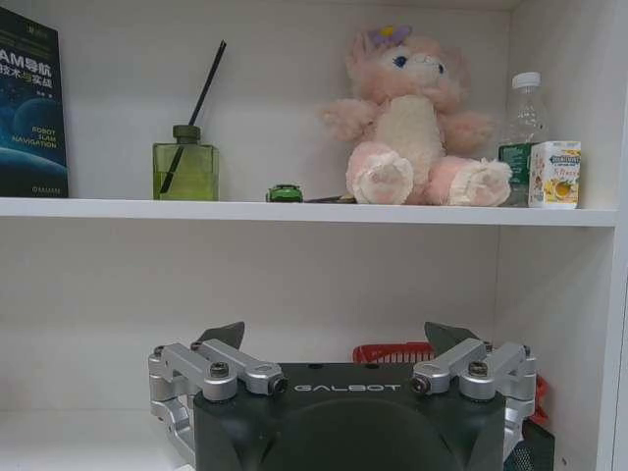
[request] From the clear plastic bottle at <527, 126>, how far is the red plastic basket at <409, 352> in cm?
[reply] 38.4
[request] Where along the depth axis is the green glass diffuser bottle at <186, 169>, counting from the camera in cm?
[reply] 57.8
